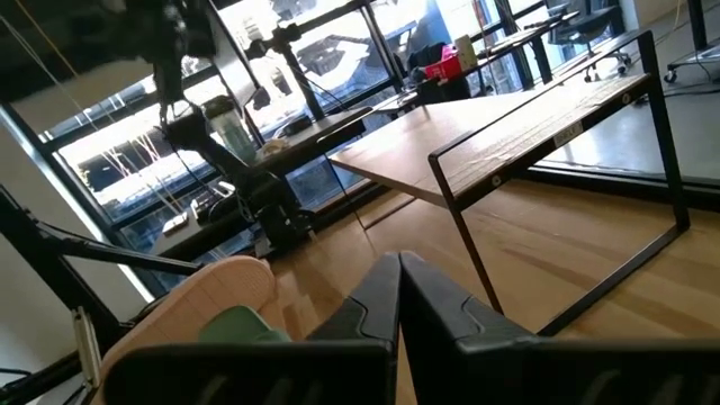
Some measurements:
What's the 3D distance the spot at pixel (x=100, y=170) to the spot at pixel (x=599, y=233)?
3.93 metres
Camera-to-spot at pixel (x=171, y=269) range?
0.69 metres
Work out how far the spot at pixel (x=430, y=29) is from the camera's viewpoint.
3.42 metres
What is the Euclidean distance between the spot at pixel (x=673, y=17) and the spot at pixel (x=430, y=29)?
2.37 metres
What's the additional depth of the spot at pixel (x=135, y=88) compared with the spot at pixel (x=599, y=233)?
2.86 metres
Range to the spot at pixel (x=673, y=17)?
3.50 metres
Find the depth of the spot at pixel (x=524, y=33).
2.73 metres
Checking: how far is the spot at pixel (x=171, y=269) from the spot at pixel (x=524, y=33)?
2.93 metres
